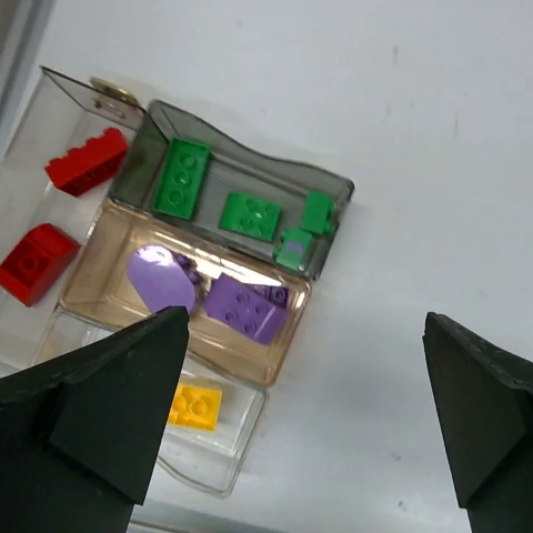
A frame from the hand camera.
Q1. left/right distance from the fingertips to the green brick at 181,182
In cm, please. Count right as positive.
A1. -11.2

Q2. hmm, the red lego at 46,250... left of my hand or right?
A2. left

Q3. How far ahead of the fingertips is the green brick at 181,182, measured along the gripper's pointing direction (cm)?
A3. 20.3

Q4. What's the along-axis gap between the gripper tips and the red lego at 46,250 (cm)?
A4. 14.2

